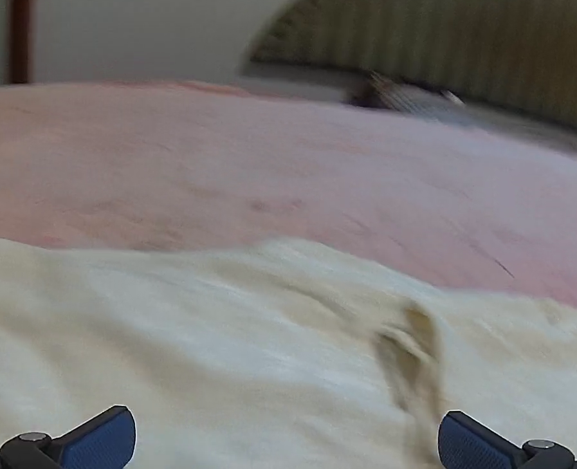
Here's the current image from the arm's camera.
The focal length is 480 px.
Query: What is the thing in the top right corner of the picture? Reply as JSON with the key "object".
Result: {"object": "olive-brown striped or ribbed item with a curved edge"}
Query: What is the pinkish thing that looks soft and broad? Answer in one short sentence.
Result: It is a pink fabric surface, like a bed cover or blanket.
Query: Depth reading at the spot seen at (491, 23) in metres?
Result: 1.35 m
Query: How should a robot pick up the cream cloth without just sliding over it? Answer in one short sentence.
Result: Pinch the raised fold in the fabric and lift it gently.
